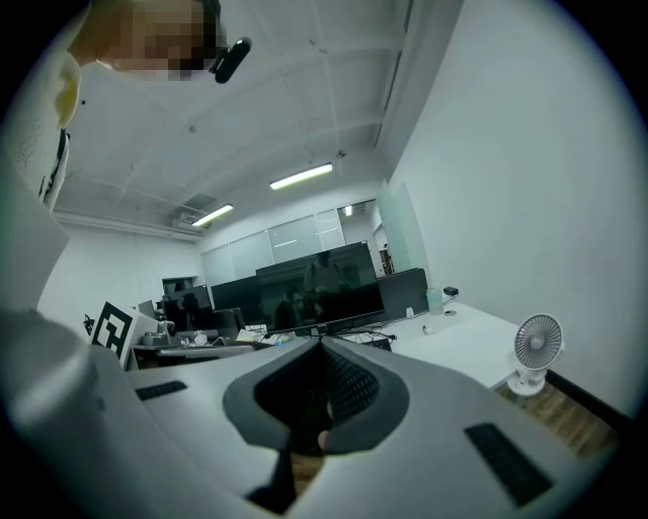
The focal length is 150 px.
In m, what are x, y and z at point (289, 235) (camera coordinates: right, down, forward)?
(-0.757, -0.582, 3.284)

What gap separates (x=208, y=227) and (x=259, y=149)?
2.659m

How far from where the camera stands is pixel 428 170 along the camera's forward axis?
1428 millimetres

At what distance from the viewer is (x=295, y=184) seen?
325.2 cm

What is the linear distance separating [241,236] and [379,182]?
11.267ft

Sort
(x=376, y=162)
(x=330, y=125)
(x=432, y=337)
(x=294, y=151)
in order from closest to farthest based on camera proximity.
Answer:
1. (x=432, y=337)
2. (x=330, y=125)
3. (x=294, y=151)
4. (x=376, y=162)

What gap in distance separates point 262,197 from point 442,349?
394.1 cm

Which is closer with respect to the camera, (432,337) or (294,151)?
(432,337)

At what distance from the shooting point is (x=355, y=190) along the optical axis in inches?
122.04

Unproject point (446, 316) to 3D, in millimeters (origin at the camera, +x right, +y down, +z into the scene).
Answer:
(604, 269, 608)

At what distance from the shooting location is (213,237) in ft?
11.676

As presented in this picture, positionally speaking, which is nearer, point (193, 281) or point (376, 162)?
point (376, 162)

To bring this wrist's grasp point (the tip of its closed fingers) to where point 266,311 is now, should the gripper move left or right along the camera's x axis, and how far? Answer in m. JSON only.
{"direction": "left", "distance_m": 0.294}

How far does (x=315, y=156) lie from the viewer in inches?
118.70

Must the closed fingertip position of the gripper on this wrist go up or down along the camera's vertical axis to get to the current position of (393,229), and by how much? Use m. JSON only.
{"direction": "up", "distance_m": 0.622}

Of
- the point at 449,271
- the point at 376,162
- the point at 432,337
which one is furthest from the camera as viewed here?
the point at 376,162

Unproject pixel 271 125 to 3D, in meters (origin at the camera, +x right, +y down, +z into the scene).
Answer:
(-0.861, -2.288, 1.966)

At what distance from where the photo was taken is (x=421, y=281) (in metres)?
0.735

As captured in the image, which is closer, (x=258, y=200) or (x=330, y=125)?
(x=330, y=125)

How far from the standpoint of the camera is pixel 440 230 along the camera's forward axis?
1.559 metres

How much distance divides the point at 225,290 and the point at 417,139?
8.690 feet

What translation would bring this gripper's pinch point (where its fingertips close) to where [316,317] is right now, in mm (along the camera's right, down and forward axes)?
(-27, 219, 612)

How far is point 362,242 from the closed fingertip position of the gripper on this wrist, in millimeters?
671

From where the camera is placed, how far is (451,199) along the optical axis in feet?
4.049

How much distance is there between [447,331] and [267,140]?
3.390 metres

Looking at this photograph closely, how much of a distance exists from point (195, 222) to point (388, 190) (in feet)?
12.695

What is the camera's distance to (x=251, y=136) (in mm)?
2055
